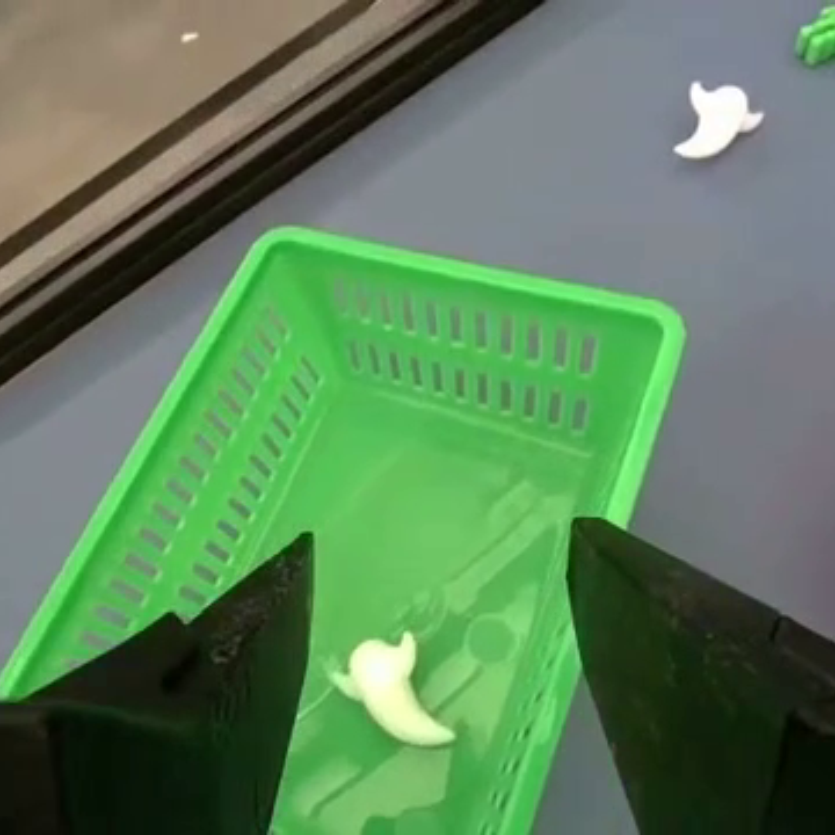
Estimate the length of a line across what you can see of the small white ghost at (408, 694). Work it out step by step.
True size ≈ 3.2 cm
Endpoints: (358, 645), (454, 740)
Size in the image = √((454 − 358)² + (740 − 645)²) = 135 px
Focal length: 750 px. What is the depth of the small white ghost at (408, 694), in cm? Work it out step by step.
Distance from the camera = focal length × true size ÷ size in the image = 750 × 3.2 ÷ 135 = 17.8 cm
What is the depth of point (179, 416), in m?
0.193
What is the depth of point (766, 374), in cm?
21.7
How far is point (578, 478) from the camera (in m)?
0.214
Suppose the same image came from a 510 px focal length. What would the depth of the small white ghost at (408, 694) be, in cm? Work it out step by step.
Distance from the camera = focal length × true size ÷ size in the image = 510 × 3.2 ÷ 135 = 12.1 cm
